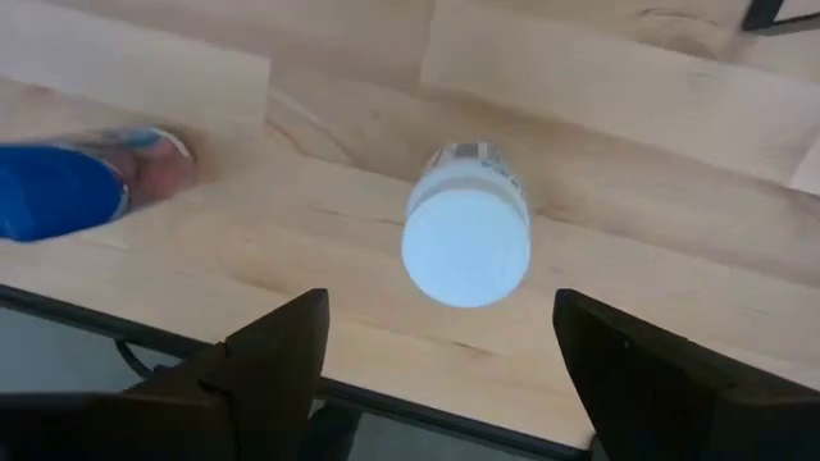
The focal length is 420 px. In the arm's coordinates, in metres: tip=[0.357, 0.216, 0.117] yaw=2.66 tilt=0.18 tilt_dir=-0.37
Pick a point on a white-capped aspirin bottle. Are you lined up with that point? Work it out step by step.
White-capped aspirin bottle: pixel (467, 240)
Going straight down, the gripper lands at: (454, 251)
Error right in the picture ≈ 0.004 m
Error up in the picture ≈ 0.005 m
Picture right, in the arm's axes = (cos(yaw), sin(yaw)) = (cos(2.66), sin(2.66)) = (-0.886, 0.463)
Picture up, in the arm's axes = (-sin(yaw), cos(yaw)) = (-0.463, -0.886)
Move = error right × picture right + error up × picture up = 0.004 × (-0.886, 0.463) + 0.005 × (-0.463, -0.886) = (-0.006, -0.003) m
New position = tip + move = (0.357, 0.216) + (-0.006, -0.003) = (0.351, 0.213) m
Length of the move = √((-0.006)² + (-0.003)²) = 0.007 m
Lined up (within 0.02 m)? 0.007 < 0.02, so yes
